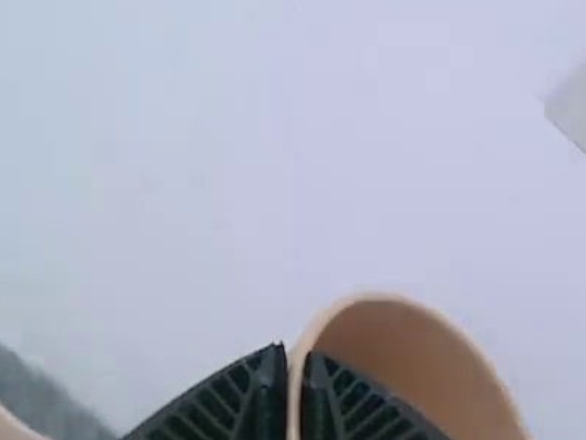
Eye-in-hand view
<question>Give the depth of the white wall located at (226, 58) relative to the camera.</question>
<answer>Depth: 36.0 cm.</answer>
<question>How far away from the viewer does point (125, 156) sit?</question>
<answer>It's roughly 37.7 cm from the lens.</answer>
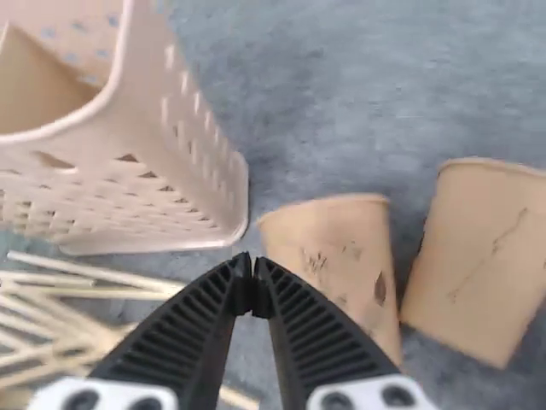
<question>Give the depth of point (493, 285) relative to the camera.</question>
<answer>Depth: 16.8 cm.</answer>
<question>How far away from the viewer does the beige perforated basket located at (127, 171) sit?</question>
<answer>It's roughly 15.4 cm from the lens.</answer>
